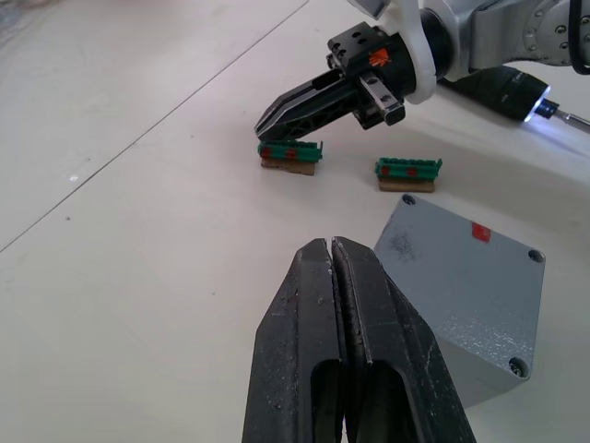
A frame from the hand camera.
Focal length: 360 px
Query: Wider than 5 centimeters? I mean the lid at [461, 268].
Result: Yep.
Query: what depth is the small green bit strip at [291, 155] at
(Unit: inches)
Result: 10.7
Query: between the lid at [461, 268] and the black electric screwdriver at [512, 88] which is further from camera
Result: black electric screwdriver
